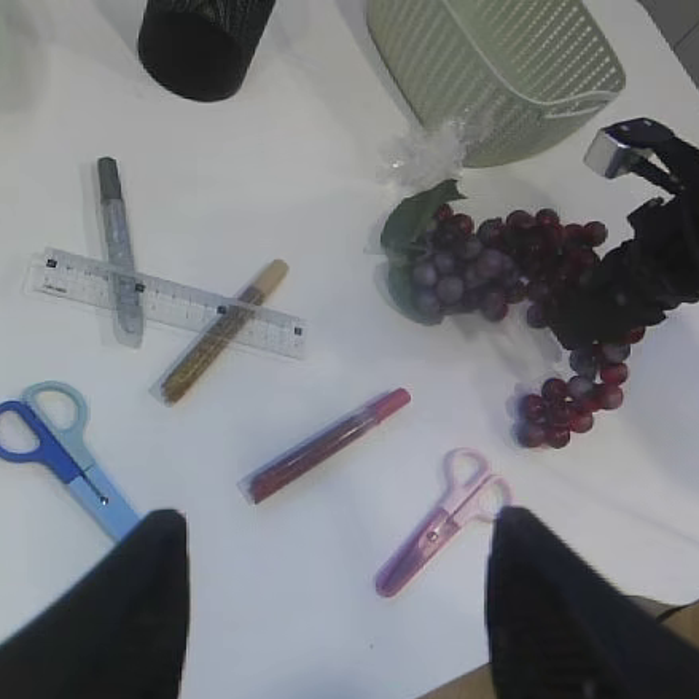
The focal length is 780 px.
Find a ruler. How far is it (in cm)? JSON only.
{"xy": [61, 274], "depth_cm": 44.9}
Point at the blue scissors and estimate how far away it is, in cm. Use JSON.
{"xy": [61, 449], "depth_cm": 41.1}
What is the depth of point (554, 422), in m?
0.527
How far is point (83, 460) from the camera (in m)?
0.413
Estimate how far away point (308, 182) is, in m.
0.572
